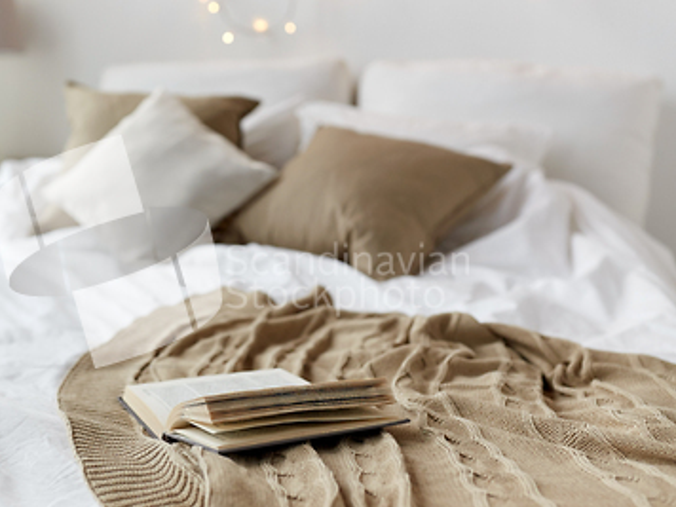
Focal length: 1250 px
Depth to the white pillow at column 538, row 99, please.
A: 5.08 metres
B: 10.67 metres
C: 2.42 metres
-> C
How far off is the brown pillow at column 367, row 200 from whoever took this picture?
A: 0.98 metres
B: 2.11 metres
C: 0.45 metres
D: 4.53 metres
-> B
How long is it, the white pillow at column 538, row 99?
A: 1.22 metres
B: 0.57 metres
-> B
